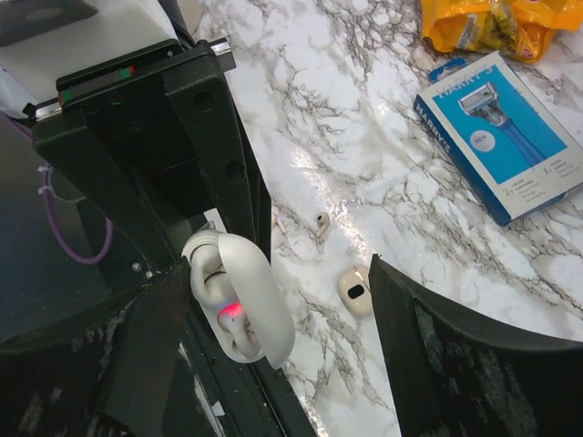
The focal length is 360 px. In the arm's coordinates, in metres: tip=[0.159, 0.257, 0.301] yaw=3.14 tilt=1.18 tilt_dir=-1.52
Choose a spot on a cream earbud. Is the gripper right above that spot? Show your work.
Cream earbud: pixel (233, 320)
Going straight down, the gripper lands at: (323, 309)
Error right in the picture ≈ -0.023 m
Error up in the picture ≈ -0.021 m
Picture right, in the arm's axes = (cos(yaw), sin(yaw)) = (cos(3.14), sin(3.14)) = (-1.000, 0.002)
Picture up, in the arm's axes = (-sin(yaw), cos(yaw)) = (-0.002, -1.000)
Move = error right × picture right + error up × picture up = -0.023 × (-1.000, 0.002) + (-0.021) × (-0.002, -1.000) = (0.023, 0.021) m
Goal = tip + move = (0.159, 0.257) + (0.023, 0.021) = (0.182, 0.278) m
Length of the move = √(0.023² + 0.021²) = 0.031 m
Lined up (within 0.02 m)? 0.031 ≥ 0.02, so no
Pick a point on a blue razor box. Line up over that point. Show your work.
Blue razor box: pixel (515, 154)
Going straight down, the gripper lands at: (323, 309)
Error right in the picture ≈ 0.229 m
Error up in the picture ≈ 0.164 m
Picture right, in the arm's axes = (cos(yaw), sin(yaw)) = (cos(3.14), sin(3.14)) = (-1.000, 0.002)
Picture up, in the arm's axes = (-sin(yaw), cos(yaw)) = (-0.002, -1.000)
Move = error right × picture right + error up × picture up = 0.229 × (-1.000, 0.002) + 0.164 × (-0.002, -1.000) = (-0.229, -0.164) m
Goal = tip + move = (0.159, 0.257) + (-0.229, -0.164) = (-0.070, 0.093) m
Length of the move = √((-0.229)² + (-0.164)²) = 0.282 m
Lined up to begin with (within 0.02 m)? 0.282 ≥ 0.02, so no
